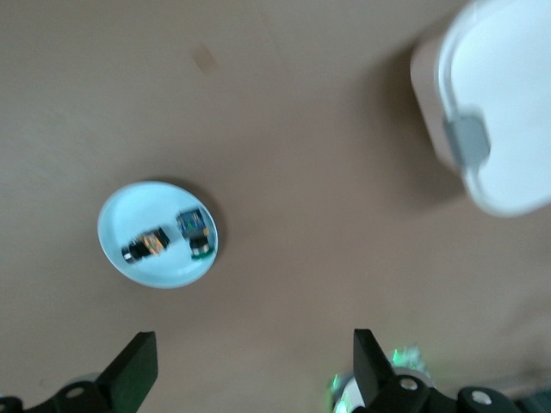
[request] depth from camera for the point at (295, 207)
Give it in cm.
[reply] About 53.5 cm
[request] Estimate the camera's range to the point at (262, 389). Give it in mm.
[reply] About 689 mm
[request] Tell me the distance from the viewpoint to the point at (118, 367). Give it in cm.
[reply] About 11.8 cm
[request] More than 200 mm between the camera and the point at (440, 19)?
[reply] Yep
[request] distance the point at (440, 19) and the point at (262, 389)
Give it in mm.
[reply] About 718 mm
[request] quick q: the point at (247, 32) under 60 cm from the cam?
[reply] Yep
